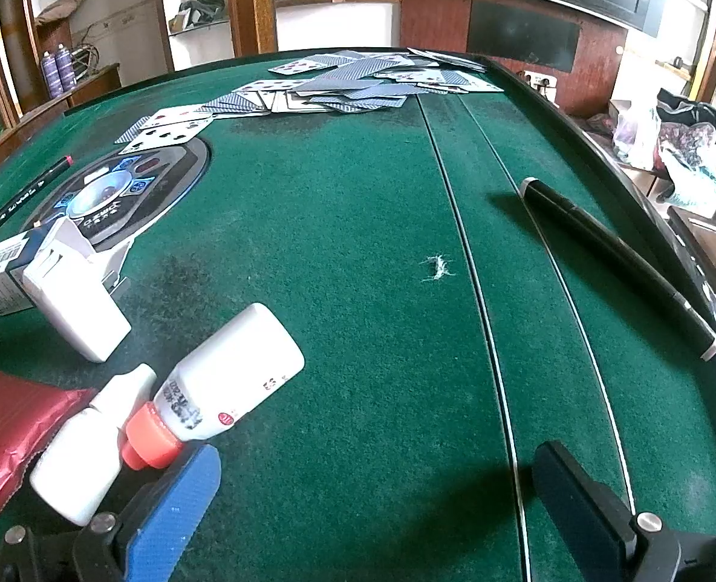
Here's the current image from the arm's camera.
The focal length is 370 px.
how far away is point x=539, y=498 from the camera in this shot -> 9.4 cm.
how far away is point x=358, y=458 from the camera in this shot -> 10.8 cm.
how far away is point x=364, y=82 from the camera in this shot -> 34.8 cm.
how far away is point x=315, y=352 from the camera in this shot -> 13.7 cm.
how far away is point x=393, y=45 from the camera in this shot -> 130.5 cm.
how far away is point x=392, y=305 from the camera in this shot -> 15.1 cm.
